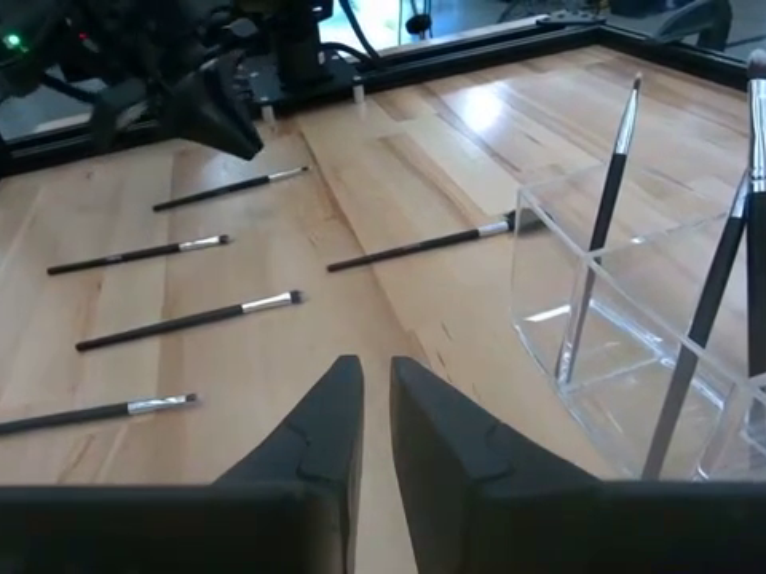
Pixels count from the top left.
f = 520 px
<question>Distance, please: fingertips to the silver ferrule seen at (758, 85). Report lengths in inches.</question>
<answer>7.4 inches</answer>
